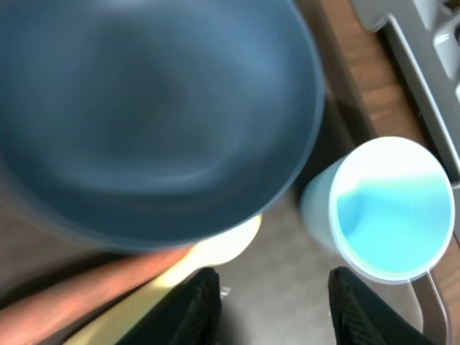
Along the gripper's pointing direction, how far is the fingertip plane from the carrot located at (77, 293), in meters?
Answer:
0.060 meters
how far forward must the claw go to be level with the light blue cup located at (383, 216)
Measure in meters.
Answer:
0.101 meters
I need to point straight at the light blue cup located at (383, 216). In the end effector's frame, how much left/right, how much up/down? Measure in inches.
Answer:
2.9 inches to the right / 1.7 inches down
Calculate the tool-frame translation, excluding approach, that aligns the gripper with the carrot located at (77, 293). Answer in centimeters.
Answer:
11.4 centimeters to the left / 7.1 centimeters down
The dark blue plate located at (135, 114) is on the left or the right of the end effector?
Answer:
left
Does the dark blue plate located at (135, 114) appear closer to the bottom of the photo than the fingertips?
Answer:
no
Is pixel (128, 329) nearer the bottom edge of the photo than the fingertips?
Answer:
yes
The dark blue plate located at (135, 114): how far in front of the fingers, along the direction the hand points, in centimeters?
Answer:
14.5 centimeters
